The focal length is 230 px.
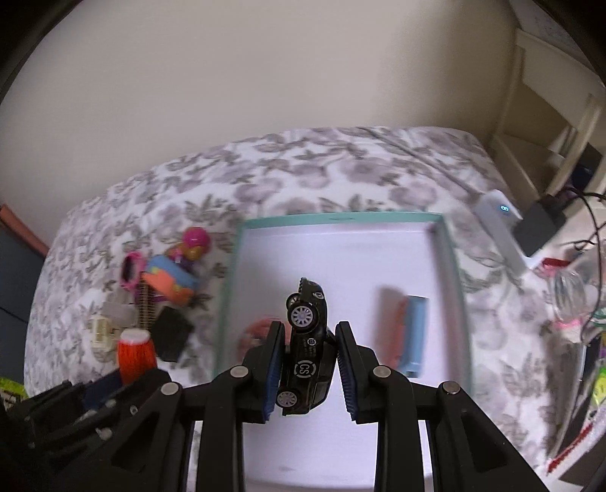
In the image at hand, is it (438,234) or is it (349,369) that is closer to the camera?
(349,369)

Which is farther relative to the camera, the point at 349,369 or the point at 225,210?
the point at 225,210

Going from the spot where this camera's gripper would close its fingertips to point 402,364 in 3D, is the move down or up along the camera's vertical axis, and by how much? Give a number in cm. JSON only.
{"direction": "down", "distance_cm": 3.9}

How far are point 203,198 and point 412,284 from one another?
318 millimetres

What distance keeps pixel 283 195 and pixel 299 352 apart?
24.6 centimetres

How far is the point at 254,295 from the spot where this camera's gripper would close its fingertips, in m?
0.130

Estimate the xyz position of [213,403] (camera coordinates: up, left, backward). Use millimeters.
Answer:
(-44, 30, -61)

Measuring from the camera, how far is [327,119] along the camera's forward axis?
1.225 ft

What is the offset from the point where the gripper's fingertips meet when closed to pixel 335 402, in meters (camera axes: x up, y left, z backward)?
(-0.086, -0.024, -0.056)

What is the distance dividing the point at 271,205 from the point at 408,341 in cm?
23.3

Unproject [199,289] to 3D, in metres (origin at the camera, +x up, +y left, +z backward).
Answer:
(-0.028, 0.131, -0.262)

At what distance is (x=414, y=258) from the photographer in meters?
0.235

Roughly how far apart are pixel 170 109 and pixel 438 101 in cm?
53.1

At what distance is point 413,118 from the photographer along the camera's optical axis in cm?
35.3

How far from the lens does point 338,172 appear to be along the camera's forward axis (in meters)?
0.310

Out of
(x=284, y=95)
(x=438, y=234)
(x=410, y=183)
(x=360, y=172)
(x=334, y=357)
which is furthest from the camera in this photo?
(x=284, y=95)

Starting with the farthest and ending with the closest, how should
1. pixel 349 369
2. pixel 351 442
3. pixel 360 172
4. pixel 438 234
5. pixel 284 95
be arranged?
pixel 284 95, pixel 360 172, pixel 438 234, pixel 351 442, pixel 349 369

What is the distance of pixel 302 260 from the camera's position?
25.4 cm

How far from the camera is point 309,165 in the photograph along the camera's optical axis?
0.325m

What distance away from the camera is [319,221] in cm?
25.2

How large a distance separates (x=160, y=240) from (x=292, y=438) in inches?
12.72

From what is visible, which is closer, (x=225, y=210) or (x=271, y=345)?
(x=271, y=345)

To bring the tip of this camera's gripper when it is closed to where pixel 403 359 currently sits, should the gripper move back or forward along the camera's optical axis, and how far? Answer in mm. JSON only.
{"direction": "forward", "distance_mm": 30}

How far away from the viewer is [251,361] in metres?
0.091

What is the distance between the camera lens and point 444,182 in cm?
27.8

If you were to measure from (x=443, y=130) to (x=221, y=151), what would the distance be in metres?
0.429

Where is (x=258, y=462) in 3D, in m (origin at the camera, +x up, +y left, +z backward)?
(-0.190, 0.047, -0.164)
